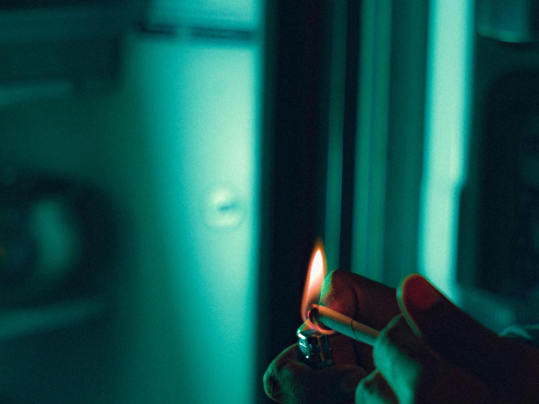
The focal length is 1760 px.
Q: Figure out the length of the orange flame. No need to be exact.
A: Approx. 3 cm
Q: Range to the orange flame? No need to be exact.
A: Approx. 75 cm
